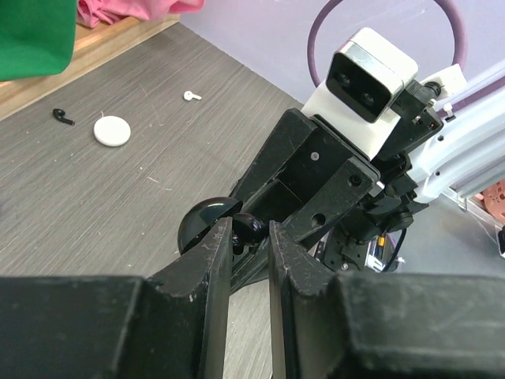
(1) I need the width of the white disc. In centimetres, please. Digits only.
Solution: 4.8
